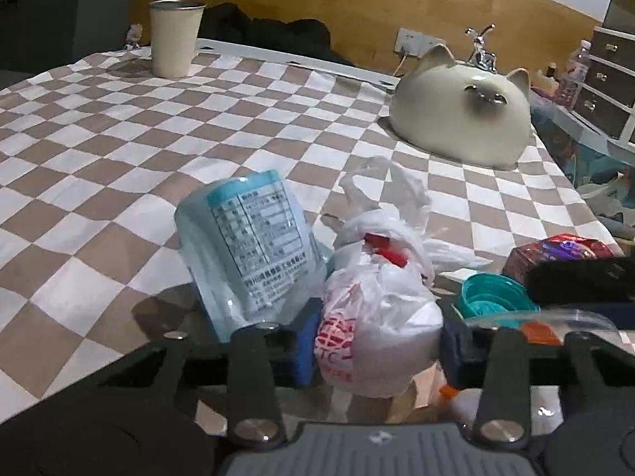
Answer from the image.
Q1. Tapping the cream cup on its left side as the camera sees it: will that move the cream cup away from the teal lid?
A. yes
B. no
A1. B

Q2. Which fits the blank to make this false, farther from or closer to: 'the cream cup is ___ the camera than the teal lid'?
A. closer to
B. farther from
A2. A

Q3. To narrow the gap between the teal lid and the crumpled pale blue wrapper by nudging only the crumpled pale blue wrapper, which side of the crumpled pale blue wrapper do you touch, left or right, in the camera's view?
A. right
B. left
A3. B

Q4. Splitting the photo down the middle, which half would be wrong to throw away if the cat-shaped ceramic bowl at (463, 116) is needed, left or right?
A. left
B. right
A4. B

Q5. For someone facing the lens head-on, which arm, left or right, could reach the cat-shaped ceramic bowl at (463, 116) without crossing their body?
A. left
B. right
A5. A

